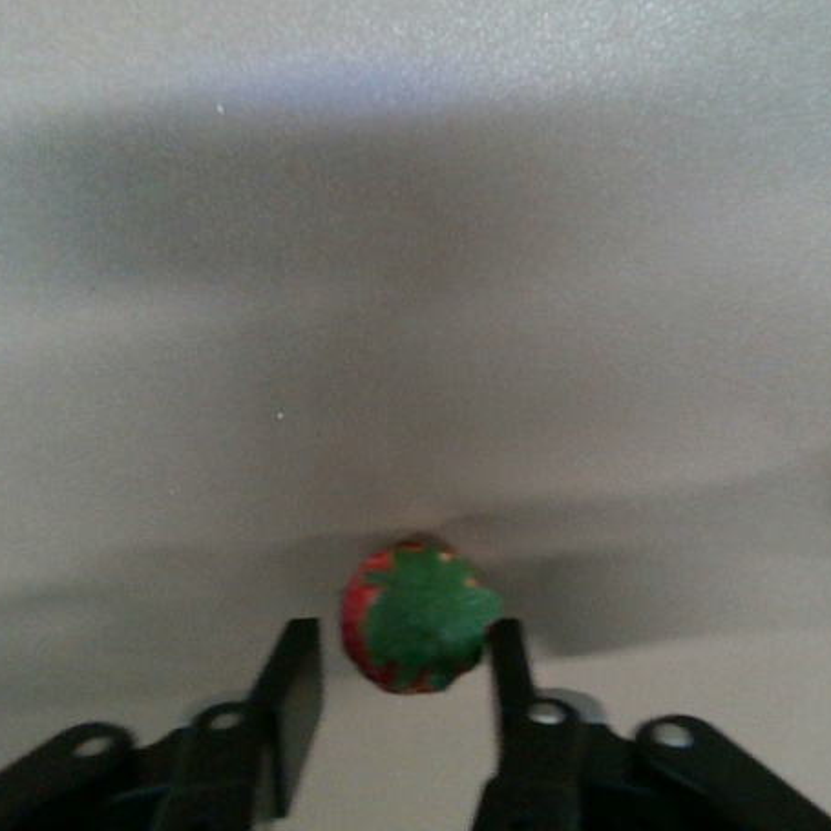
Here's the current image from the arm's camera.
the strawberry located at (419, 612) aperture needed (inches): 1.2
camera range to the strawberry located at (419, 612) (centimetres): 13.8
